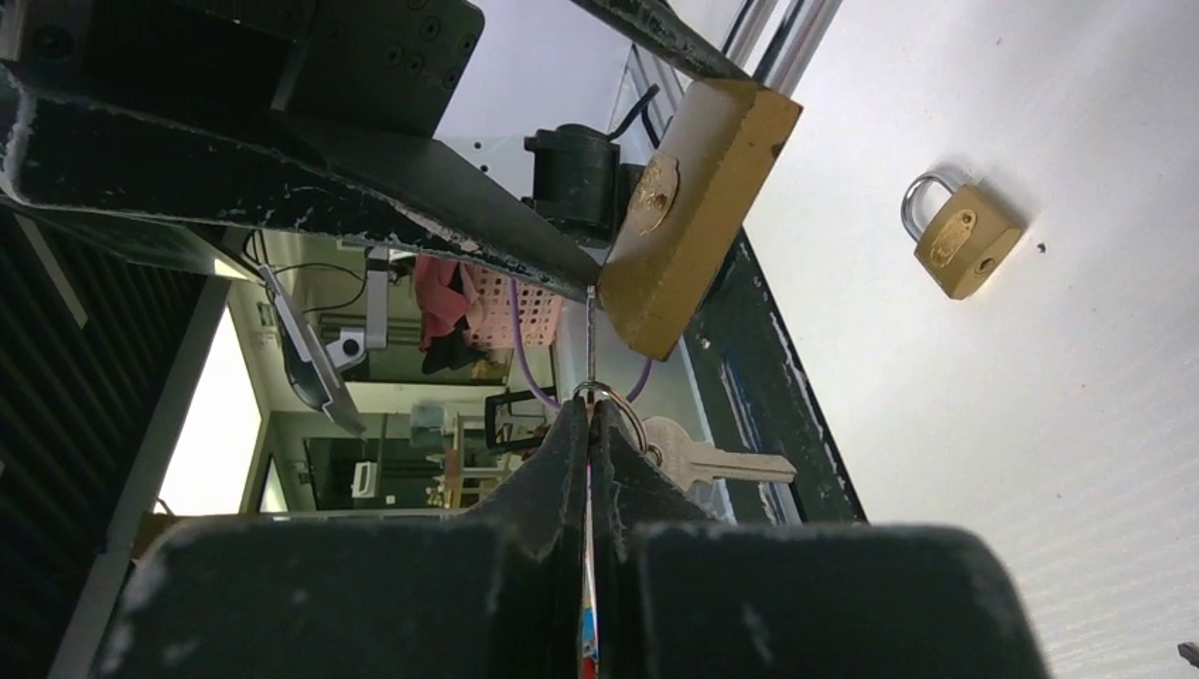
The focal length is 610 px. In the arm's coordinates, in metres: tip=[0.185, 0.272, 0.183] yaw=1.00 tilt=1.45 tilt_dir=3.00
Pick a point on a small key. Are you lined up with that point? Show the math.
Small key: pixel (693, 460)
Spot straight below the gripper: (1110, 428)
Error right in the image ≈ 0.013 m, ignoring height (the point only appears left of the landing spot because of the viewpoint)
Error up in the image ≈ -0.012 m
Image right, in the arm's axes = (cos(yaw), sin(yaw)) = (cos(1.00), sin(1.00)) = (0.540, 0.841)
Image up, in the arm's axes = (-sin(yaw), cos(yaw)) = (-0.841, 0.540)
Move = error right * image right + error up * image up = 0.013 * (0.540, 0.841) + (-0.012) * (-0.841, 0.540) = (0.017, 0.004) m
New position = tip + move = (0.185, 0.272) + (0.017, 0.004) = (0.202, 0.276) m
Length of the move = sqrt(0.017^2 + 0.004^2) = 0.017 m
Lined up (within 0.02 m)? 0.017 < 0.02, so yes
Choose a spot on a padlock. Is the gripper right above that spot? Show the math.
Padlock: pixel (967, 239)
Spot straight below the gripper: (1110, 428)
Error right in the image ≈ -0.031 m
Error up in the image ≈ 0.078 m
Image right, in the arm's axes = (cos(yaw), sin(yaw)) = (cos(1.00), sin(1.00)) = (0.540, 0.841)
Image up, in the arm's axes = (-sin(yaw), cos(yaw)) = (-0.841, 0.540)
Move = error right * image right + error up * image up = -0.031 * (0.540, 0.841) + 0.078 * (-0.841, 0.540) = (-0.082, 0.016) m
New position = tip + move = (0.185, 0.272) + (-0.082, 0.016) = (0.103, 0.288) m
Length of the move = sqrt((-0.082)^2 + 0.016^2) = 0.084 m
Lined up (within 0.02 m)? 0.084 >= 0.02, so no
